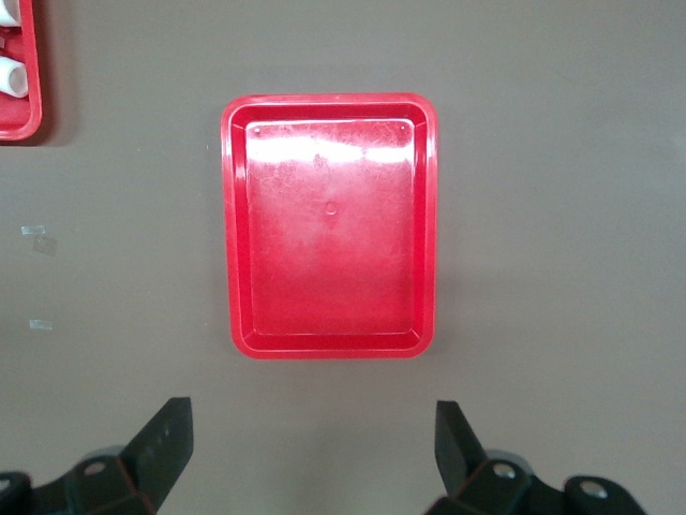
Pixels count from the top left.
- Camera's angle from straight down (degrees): 8
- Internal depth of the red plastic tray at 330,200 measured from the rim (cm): 3.0
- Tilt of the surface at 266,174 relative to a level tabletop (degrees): 0
